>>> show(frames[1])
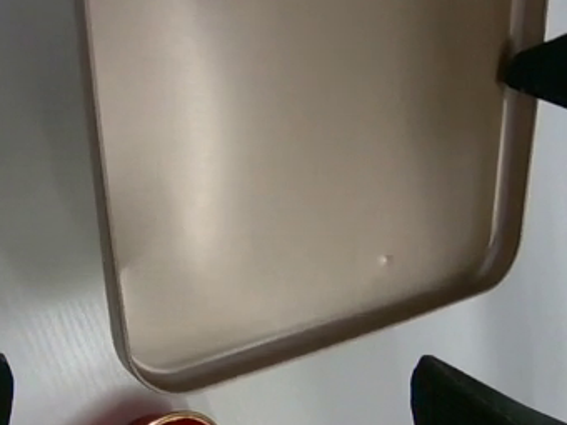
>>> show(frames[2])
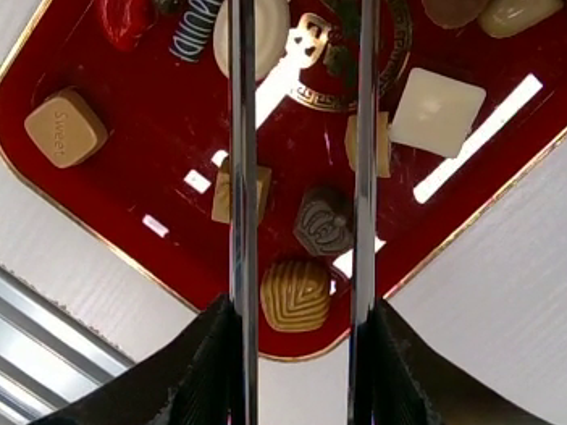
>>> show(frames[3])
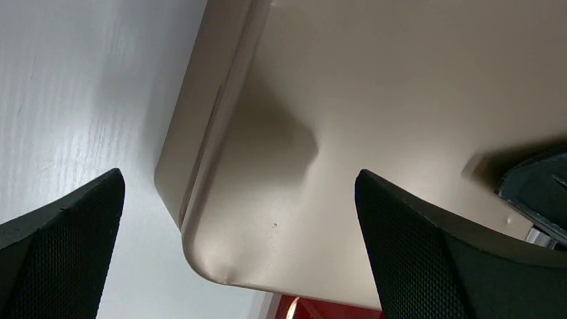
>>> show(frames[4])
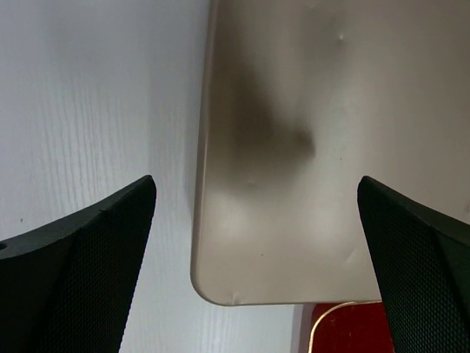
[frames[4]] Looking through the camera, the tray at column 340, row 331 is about 30.1 centimeters away.
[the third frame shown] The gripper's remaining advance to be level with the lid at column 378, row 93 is 4.0 centimeters.
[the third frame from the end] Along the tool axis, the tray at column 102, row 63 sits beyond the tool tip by 12.2 centimeters.
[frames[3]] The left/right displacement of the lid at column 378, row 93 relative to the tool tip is 6.0 centimeters right.
